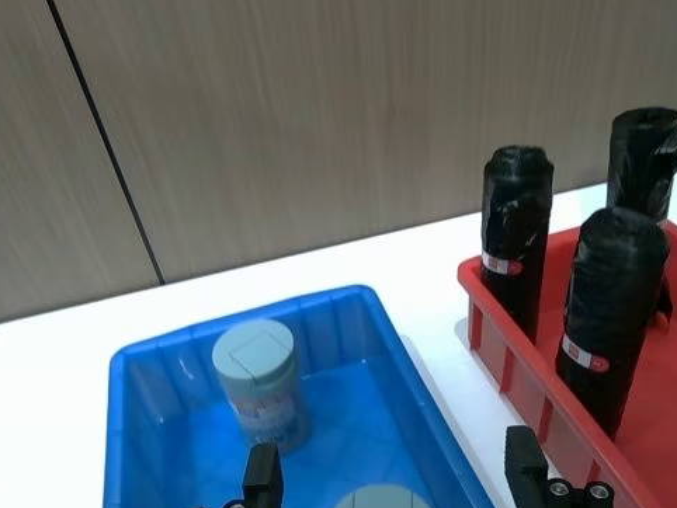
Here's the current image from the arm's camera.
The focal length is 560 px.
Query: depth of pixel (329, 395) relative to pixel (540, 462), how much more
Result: 23.5 cm.
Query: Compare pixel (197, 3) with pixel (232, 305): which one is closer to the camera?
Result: Pixel (197, 3).
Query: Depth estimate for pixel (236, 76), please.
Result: 44.1 cm.
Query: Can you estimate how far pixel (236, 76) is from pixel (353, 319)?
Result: 21.1 cm.
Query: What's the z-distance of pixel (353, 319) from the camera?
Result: 39.3 cm.
